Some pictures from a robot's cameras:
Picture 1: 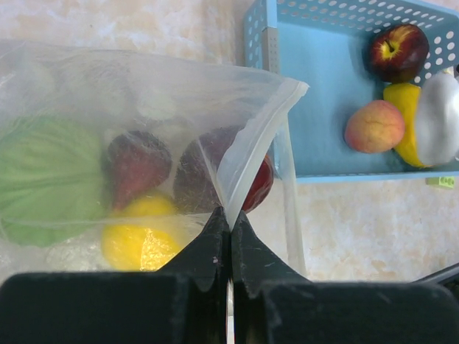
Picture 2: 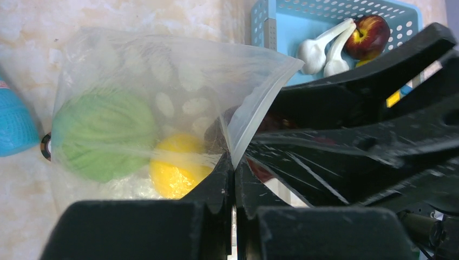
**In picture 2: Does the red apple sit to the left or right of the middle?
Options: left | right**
right

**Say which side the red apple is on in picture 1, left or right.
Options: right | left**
right

